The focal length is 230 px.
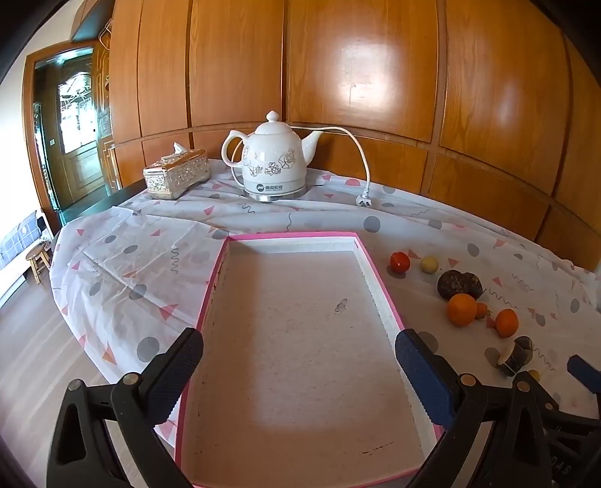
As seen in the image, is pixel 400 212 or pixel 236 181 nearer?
pixel 400 212

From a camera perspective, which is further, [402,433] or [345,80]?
[345,80]

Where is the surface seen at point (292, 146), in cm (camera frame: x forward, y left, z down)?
(43.8, 1.2, -23.9)

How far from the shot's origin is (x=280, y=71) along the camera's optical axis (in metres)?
0.447

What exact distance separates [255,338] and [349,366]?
94mm

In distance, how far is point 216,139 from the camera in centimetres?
64.2

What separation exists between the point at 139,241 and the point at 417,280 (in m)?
0.483

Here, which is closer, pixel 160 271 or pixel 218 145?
pixel 160 271

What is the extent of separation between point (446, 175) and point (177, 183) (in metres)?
0.666

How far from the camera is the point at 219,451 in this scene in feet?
0.409

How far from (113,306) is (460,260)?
0.552 metres

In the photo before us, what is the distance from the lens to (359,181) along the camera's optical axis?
51.8 cm

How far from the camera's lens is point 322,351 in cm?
20.4

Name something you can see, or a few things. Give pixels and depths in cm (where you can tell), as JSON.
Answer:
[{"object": "white ceramic kettle", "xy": [272, 158], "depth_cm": 43.2}, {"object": "tissue box", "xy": [175, 175], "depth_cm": 49.9}, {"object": "shallow pink-rimmed tray", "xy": [293, 235], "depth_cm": 32.1}, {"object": "stool", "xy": [38, 259]}, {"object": "red tomato", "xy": [399, 262], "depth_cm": 29.2}]

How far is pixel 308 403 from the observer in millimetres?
163

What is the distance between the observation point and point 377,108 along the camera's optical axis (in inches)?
16.57

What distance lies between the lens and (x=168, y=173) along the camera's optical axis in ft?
1.570

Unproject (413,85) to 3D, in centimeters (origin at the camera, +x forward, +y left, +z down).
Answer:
(35.0, -25.3, -38.9)
